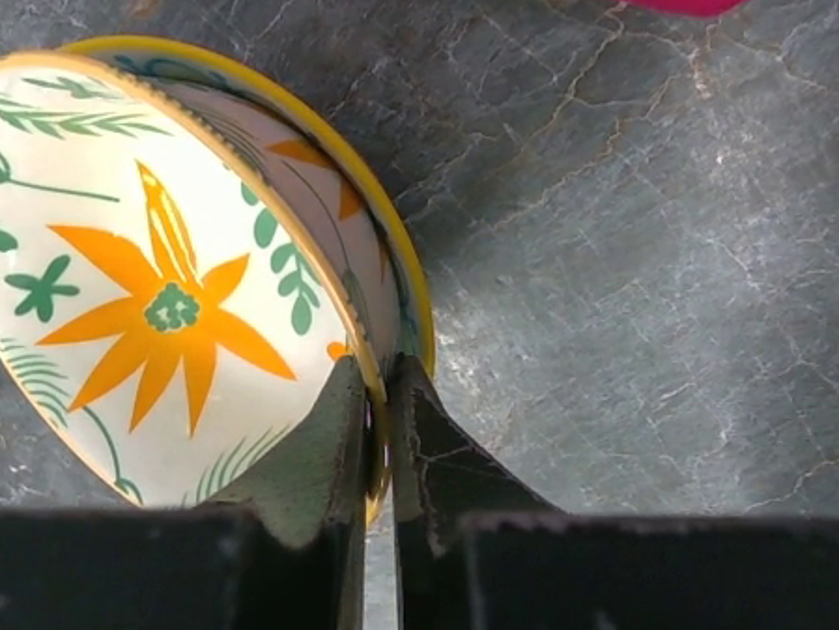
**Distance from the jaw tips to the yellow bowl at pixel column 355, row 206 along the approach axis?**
2.1 cm

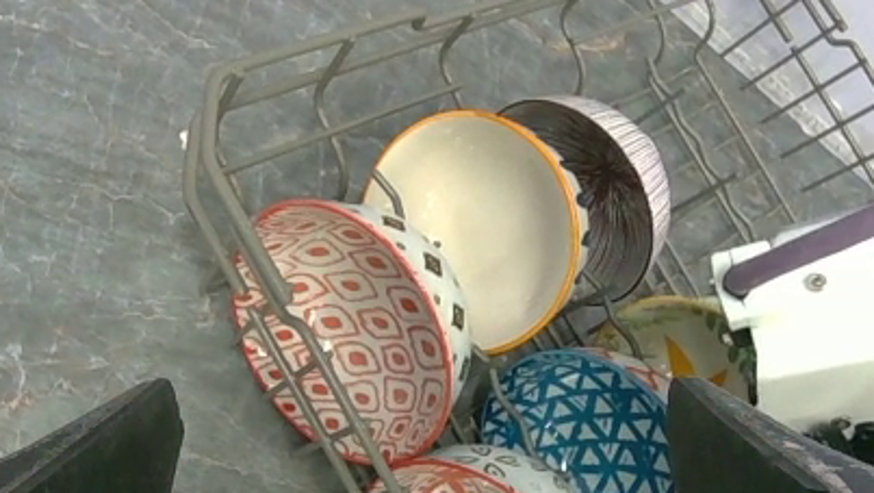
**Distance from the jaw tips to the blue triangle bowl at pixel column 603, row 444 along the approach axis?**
10.6 cm

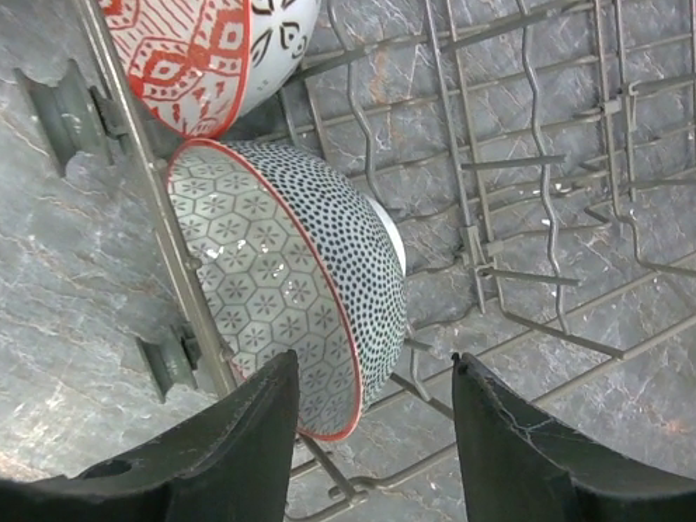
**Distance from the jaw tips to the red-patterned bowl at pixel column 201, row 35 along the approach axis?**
6.4 cm

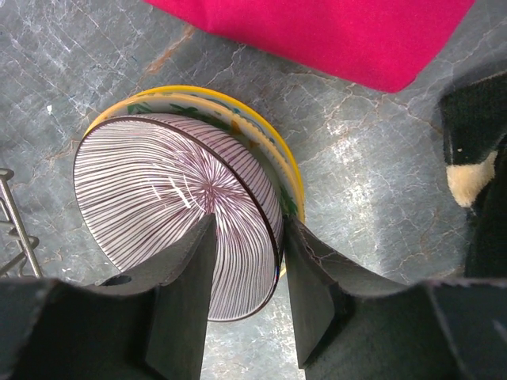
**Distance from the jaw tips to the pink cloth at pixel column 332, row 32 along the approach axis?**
6.7 cm

